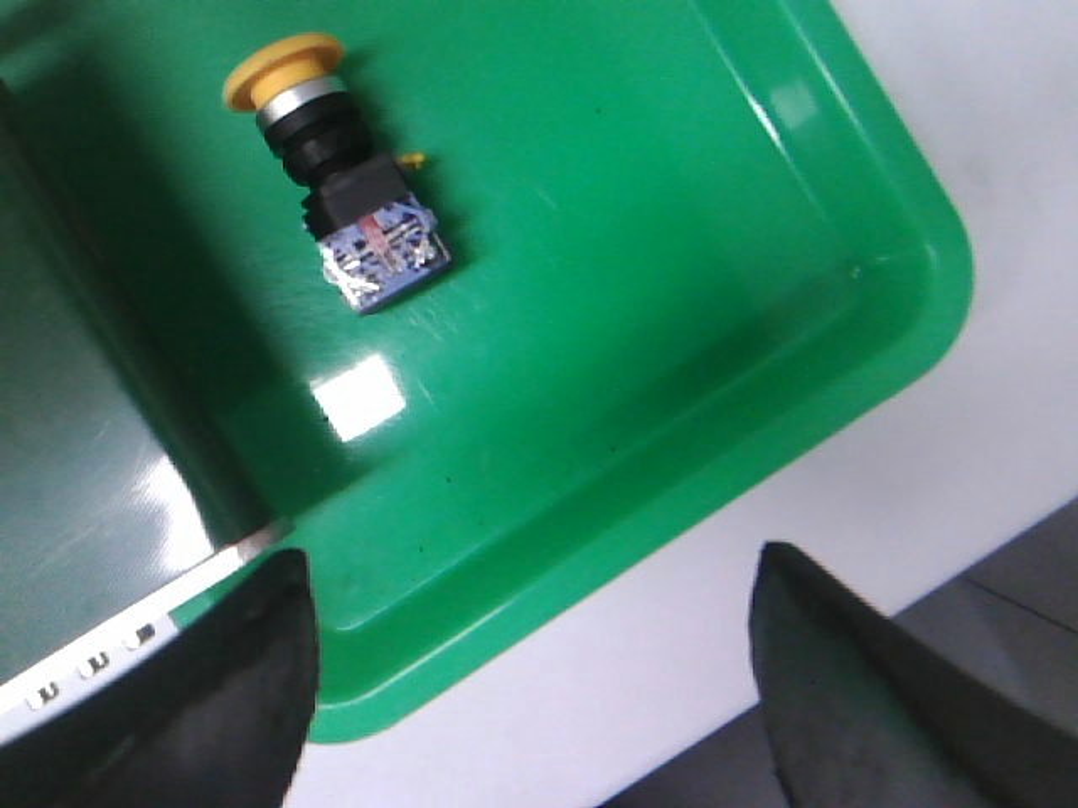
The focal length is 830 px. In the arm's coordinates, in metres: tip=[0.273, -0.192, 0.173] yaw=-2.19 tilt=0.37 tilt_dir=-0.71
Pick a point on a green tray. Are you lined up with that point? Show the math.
Green tray: at (701, 228)
Going straight down, the gripper lands at: (533, 483)
Error right in the picture ≈ 0.059 m
Error up in the picture ≈ 0.085 m
Picture right, in the arm's axes = (cos(yaw), sin(yaw)) = (cos(-2.19), sin(-2.19)) = (-0.580, -0.814)
Picture up, in the arm's axes = (-sin(yaw), cos(yaw)) = (0.814, -0.580)
Move = error right × picture right + error up × picture up = 0.059 × (-0.580, -0.814) + 0.085 × (0.814, -0.580) = (0.035, -0.097) m
Target = tip + move = (0.273, -0.192) + (0.035, -0.097) = (0.308, -0.289) m
Length of the move = √(0.035² + (-0.097)²) = 0.103 m
Lined up (within 0.02 m)? 0.103 ≥ 0.02, so no
